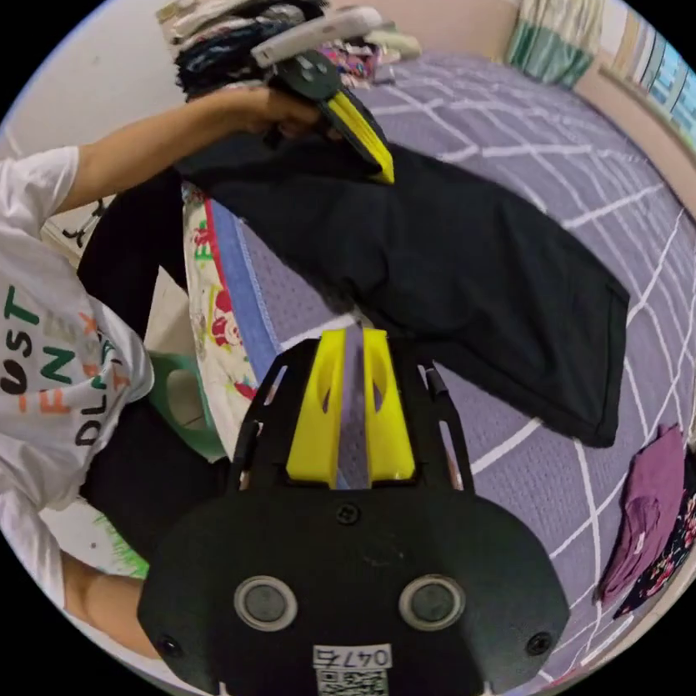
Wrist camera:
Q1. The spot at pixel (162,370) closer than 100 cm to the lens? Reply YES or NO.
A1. YES.

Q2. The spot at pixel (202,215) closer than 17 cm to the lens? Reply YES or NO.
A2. NO.

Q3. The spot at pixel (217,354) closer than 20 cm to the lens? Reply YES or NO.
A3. NO.

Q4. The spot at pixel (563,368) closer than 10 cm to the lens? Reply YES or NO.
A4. NO.

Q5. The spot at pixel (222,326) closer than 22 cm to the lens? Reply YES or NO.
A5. NO.

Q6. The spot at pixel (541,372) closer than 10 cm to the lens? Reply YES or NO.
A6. NO.

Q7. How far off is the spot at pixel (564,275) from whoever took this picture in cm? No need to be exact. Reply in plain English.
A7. Maybe 24 cm.

